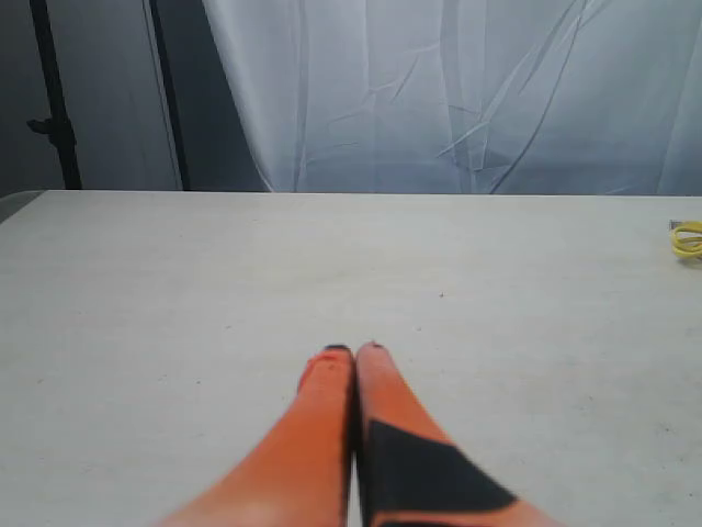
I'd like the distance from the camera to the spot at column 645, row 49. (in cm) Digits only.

70.2

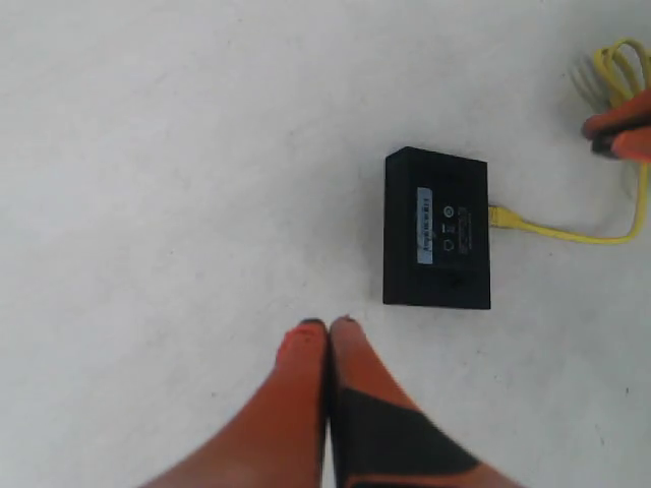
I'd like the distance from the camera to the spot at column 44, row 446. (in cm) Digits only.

20.4

